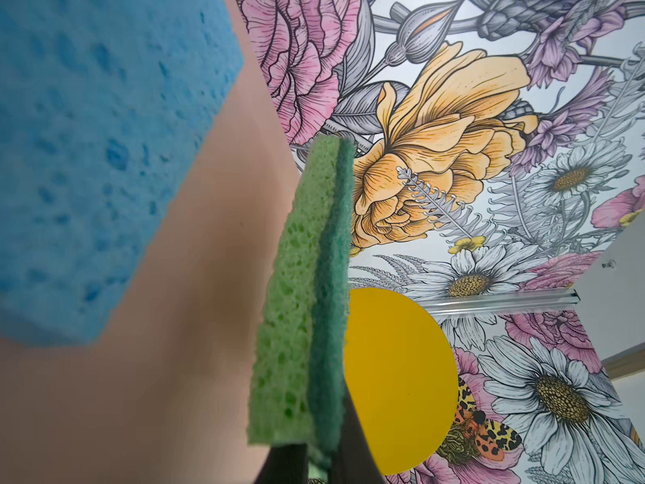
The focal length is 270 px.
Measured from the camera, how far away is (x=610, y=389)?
23.82 inches

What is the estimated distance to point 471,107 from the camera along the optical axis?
0.331m

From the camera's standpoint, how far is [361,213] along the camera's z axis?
1.577 feet

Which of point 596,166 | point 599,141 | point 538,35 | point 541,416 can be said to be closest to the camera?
point 538,35

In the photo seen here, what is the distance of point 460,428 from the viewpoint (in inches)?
24.85

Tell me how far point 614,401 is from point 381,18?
32.84 inches

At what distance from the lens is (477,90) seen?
12.38 inches

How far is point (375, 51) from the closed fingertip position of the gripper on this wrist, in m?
0.305

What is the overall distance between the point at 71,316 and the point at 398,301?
1.237 feet

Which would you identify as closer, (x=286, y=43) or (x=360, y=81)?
(x=286, y=43)

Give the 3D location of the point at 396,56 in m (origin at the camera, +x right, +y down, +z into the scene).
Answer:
(0.079, -0.185, 0.285)

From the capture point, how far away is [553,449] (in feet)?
1.899

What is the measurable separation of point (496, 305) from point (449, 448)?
0.340m

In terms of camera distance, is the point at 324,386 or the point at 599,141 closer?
the point at 324,386

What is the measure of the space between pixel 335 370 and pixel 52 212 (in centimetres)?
6.5

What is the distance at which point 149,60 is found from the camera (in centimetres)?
6.3

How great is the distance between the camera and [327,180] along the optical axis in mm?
107

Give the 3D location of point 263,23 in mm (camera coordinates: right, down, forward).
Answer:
(-57, -200, 259)

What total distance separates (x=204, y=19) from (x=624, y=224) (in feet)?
2.398

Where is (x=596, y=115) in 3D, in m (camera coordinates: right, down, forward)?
(0.345, -0.149, 0.341)

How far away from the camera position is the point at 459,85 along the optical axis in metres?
0.310

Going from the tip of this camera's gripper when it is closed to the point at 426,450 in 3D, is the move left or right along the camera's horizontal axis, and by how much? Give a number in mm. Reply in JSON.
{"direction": "right", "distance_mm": 109}

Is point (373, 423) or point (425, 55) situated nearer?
point (425, 55)

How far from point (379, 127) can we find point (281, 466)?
1.160 ft

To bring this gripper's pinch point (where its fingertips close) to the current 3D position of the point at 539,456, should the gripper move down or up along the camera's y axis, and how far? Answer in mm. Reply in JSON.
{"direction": "down", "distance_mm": 364}

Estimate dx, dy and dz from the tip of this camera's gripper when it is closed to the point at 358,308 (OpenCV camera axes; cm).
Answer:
(5.4, 4.1, 29.8)

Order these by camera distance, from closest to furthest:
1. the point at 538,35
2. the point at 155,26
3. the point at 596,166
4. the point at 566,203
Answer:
1. the point at 155,26
2. the point at 538,35
3. the point at 596,166
4. the point at 566,203
